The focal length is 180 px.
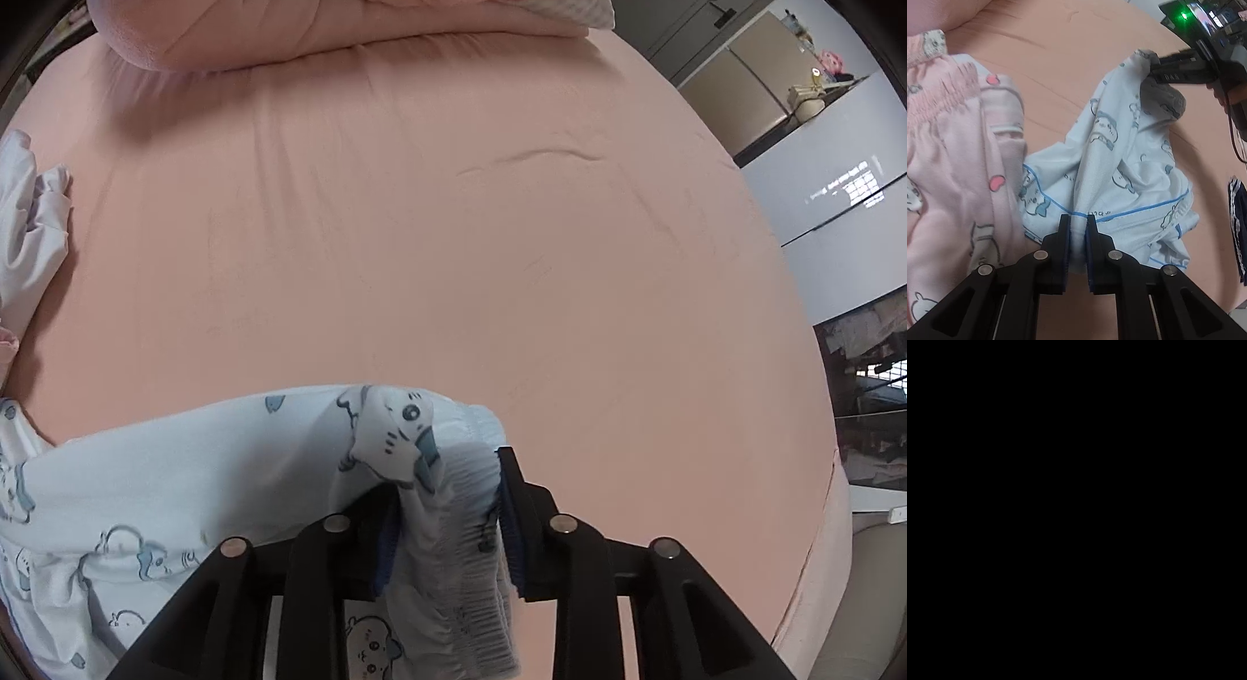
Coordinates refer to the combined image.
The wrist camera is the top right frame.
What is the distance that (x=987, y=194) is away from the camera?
3.40 inches

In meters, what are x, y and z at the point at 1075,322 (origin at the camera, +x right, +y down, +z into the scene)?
(-0.002, 0.151, 0.131)

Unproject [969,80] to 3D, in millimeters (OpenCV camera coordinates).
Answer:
(-59, -49, 77)

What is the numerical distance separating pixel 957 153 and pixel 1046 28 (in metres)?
0.30

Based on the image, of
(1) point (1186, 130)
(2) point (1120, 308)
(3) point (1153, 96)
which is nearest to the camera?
(2) point (1120, 308)

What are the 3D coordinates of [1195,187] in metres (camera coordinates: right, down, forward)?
(0.211, 0.031, 0.268)

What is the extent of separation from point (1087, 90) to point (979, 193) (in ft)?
0.68

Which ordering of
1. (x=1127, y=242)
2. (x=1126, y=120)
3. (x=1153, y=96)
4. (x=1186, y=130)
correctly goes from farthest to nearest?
(x=1186, y=130), (x=1153, y=96), (x=1126, y=120), (x=1127, y=242)

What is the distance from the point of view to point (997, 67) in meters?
0.19

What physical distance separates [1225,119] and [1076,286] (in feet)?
2.50

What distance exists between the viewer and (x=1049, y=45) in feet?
0.78

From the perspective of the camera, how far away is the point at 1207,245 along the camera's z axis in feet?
0.81

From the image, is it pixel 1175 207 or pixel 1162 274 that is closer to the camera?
pixel 1162 274

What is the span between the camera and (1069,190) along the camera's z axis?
16.4 centimetres

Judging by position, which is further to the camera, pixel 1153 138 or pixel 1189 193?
pixel 1153 138

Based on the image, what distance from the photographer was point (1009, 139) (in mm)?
96

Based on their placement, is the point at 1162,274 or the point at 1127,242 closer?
the point at 1162,274

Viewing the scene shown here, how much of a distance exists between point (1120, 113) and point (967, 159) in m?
0.16

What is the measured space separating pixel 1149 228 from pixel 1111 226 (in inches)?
1.60

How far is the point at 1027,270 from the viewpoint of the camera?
0.06 meters

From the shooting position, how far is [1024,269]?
0.07 meters

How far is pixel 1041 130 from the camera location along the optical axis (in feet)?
0.61
